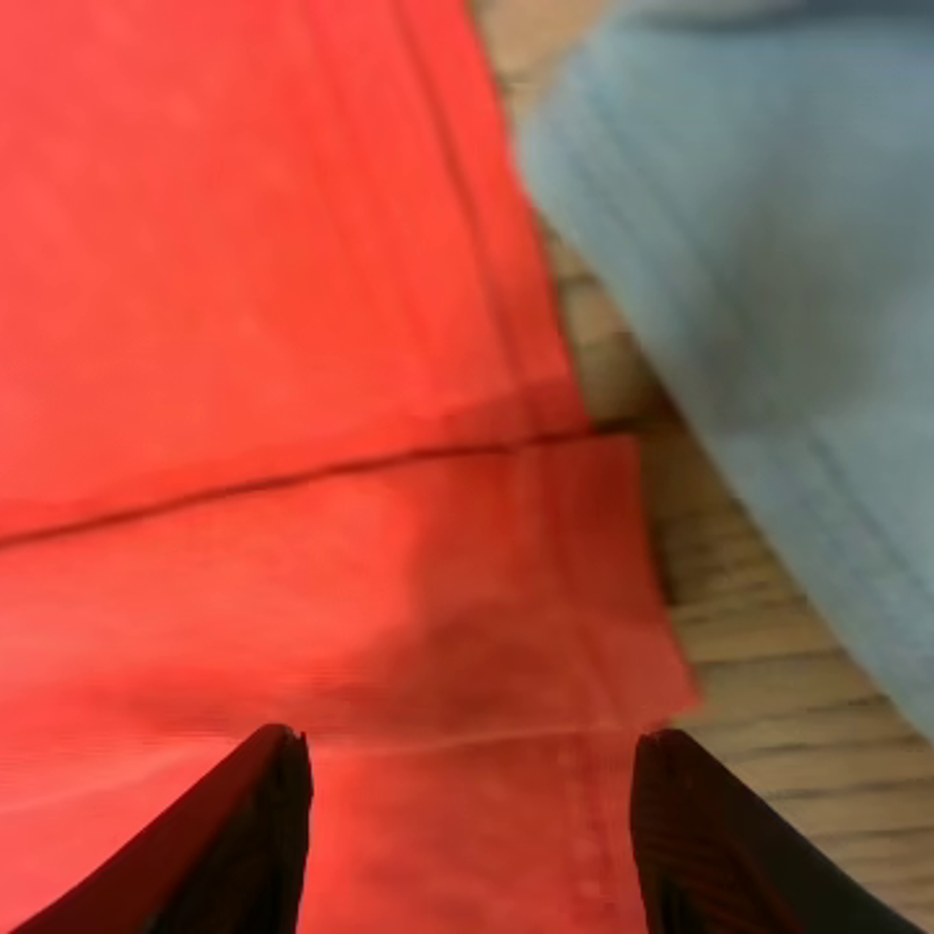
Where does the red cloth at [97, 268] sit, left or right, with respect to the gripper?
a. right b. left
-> b. left
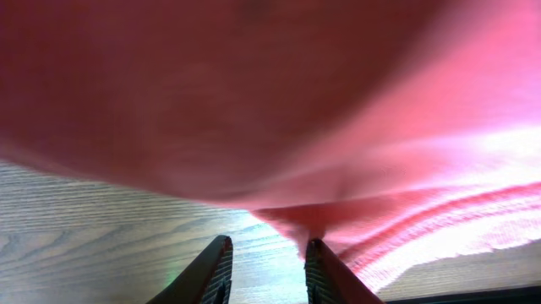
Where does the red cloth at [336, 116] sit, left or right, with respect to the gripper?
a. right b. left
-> a. right
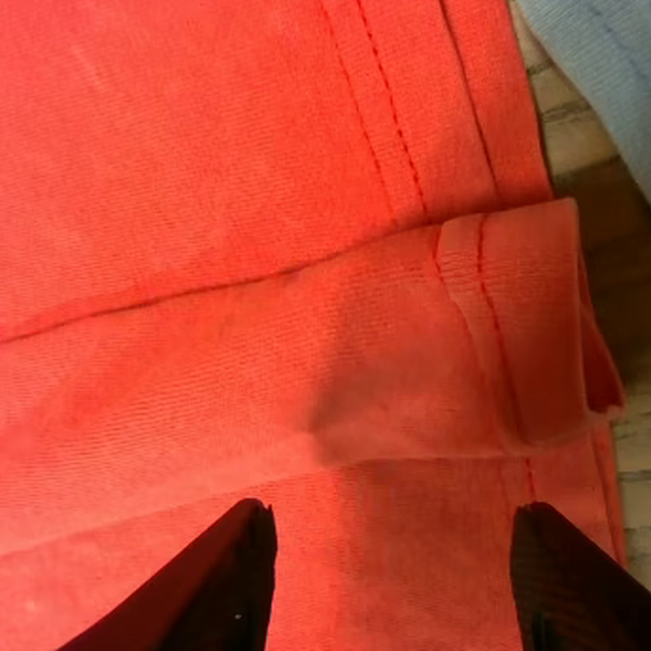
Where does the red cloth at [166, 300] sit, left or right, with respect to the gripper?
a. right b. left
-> b. left
